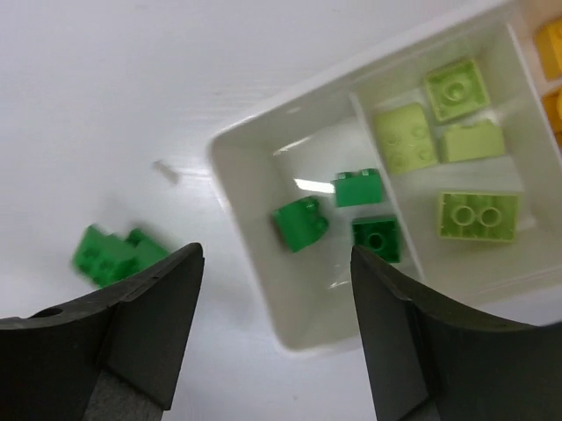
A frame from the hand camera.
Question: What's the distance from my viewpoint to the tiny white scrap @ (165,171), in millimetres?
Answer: I'd estimate 307 millimetres.

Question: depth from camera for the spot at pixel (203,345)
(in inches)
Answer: It's roughly 12.4 inches from the lens.

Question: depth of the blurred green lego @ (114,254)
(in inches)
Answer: Close to 10.4 inches.

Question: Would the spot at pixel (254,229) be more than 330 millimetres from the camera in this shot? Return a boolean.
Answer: False

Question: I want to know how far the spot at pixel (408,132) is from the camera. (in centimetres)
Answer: That's 23.2 centimetres.

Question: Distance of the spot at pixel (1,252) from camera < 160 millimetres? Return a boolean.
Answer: False

